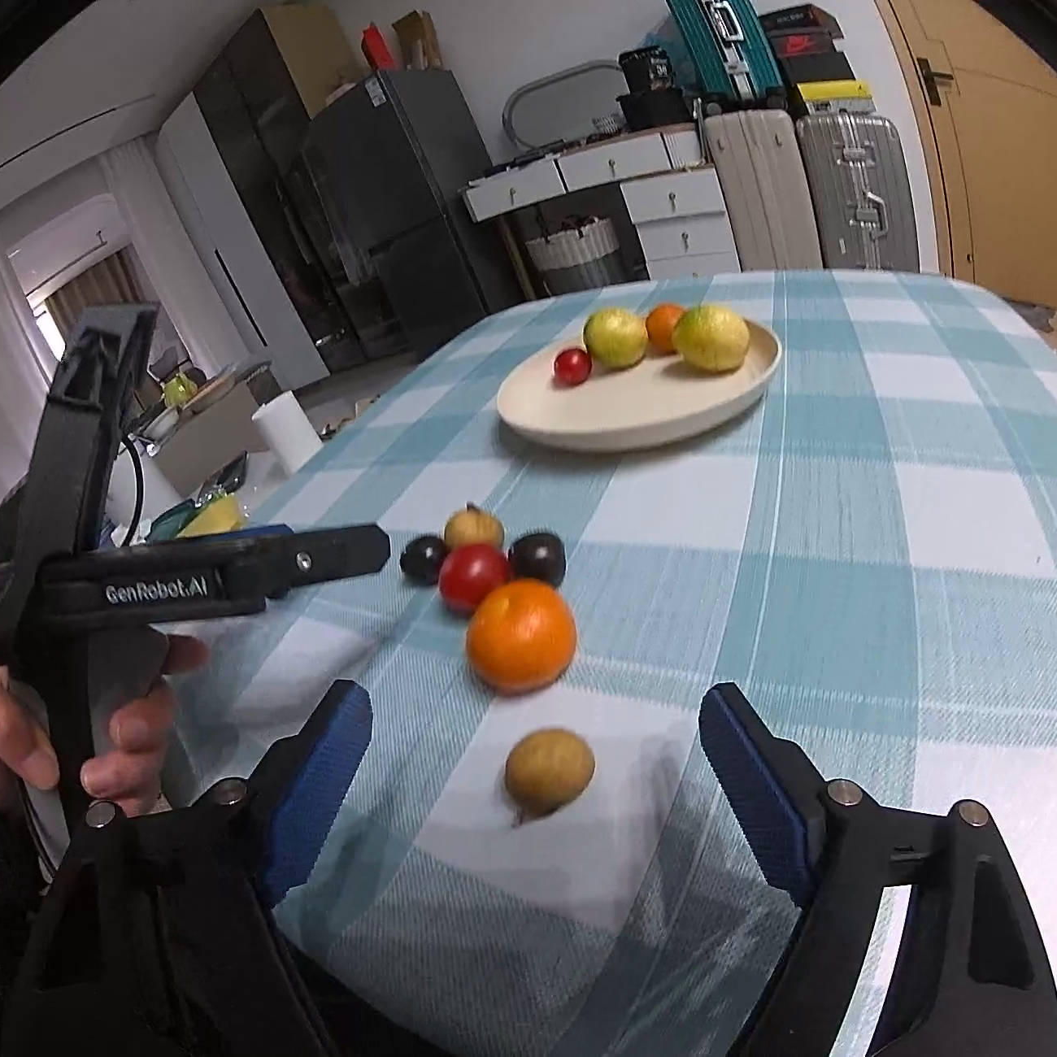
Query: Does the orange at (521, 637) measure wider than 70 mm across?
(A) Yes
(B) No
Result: B
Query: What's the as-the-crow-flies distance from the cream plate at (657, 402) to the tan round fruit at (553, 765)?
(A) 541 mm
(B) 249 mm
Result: B
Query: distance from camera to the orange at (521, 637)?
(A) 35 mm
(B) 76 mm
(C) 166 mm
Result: C
